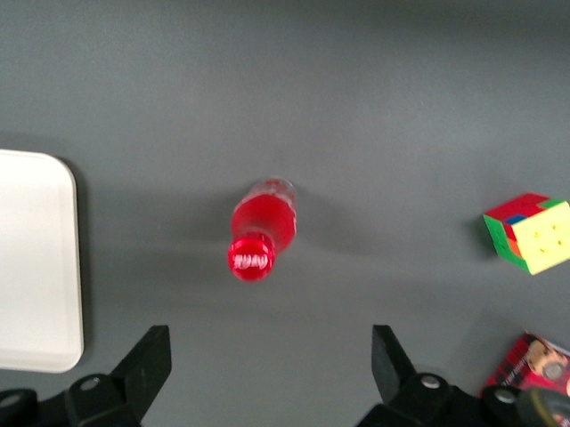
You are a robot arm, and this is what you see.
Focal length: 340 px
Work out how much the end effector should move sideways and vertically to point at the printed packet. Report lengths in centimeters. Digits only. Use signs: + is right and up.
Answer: (28.8, -14.7)
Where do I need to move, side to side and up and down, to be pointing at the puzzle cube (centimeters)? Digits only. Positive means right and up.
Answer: (24.3, 1.1)
